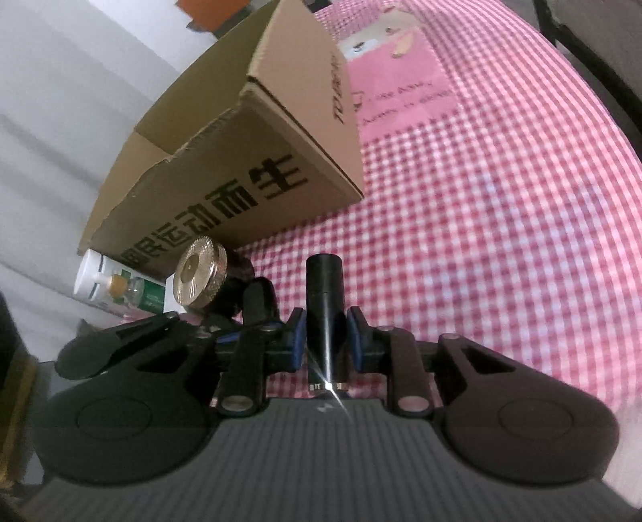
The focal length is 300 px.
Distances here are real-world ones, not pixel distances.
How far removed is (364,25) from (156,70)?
1.350 metres

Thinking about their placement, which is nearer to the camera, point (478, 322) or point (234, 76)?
point (478, 322)

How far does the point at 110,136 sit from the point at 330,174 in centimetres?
144.4

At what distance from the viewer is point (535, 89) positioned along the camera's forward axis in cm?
15.1

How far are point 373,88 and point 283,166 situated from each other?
14.6 centimetres

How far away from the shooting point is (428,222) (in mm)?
166

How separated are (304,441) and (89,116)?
1567 mm

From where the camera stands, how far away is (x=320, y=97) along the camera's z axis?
17.9 cm

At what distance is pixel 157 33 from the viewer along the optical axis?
3.489 ft

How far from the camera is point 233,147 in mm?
147

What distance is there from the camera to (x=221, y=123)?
13.1cm

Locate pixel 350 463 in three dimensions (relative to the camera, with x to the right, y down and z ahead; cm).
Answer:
(0.4, 3.7, 4.1)

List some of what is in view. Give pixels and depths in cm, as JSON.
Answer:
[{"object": "checked tablecloth", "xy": [482, 241], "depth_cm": 14.3}, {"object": "box", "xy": [261, 161], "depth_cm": 15.8}, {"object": "black tube", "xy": [324, 297], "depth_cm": 13.6}, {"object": "green label", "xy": [153, 296], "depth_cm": 24.4}]

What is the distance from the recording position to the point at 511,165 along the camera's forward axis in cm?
14.7

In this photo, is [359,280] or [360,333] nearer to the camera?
[360,333]

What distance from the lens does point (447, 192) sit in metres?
0.166

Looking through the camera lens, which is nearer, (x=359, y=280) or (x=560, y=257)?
(x=560, y=257)

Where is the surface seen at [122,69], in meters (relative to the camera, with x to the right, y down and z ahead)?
(-1.036, -0.905, 1.061)
